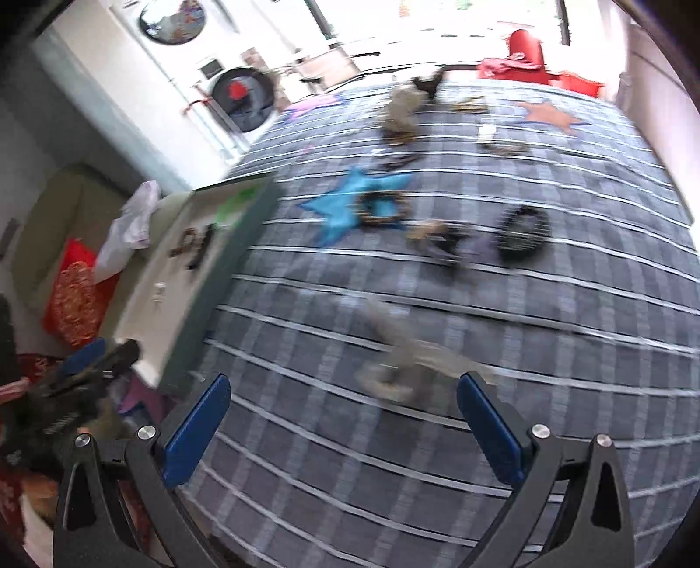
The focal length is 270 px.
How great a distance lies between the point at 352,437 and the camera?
0.17 m

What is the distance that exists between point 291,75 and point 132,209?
4.923ft

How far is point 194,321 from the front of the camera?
0.818ft

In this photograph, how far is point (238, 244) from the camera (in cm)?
28.5

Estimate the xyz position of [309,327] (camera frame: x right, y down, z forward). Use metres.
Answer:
(-0.028, 0.024, 0.222)

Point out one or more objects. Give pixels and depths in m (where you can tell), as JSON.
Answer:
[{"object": "woven ring", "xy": [382, 208]}, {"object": "pale figurine", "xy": [404, 112], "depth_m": 0.286}, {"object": "tray", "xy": [205, 306], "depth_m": 0.260}]

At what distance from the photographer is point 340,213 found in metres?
0.27

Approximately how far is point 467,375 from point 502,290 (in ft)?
0.35

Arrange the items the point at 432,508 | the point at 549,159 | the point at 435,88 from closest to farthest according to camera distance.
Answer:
1. the point at 432,508
2. the point at 549,159
3. the point at 435,88

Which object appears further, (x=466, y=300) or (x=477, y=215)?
(x=477, y=215)

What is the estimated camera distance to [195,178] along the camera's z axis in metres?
1.00

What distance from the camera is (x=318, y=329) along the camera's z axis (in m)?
0.22

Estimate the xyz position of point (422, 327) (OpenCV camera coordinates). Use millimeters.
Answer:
(57, 21, 186)

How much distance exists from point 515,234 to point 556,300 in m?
0.07

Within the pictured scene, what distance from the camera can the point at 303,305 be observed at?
23.4 cm

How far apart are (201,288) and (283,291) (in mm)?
90

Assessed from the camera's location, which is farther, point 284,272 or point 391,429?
point 284,272

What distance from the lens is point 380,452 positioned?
0.512 ft
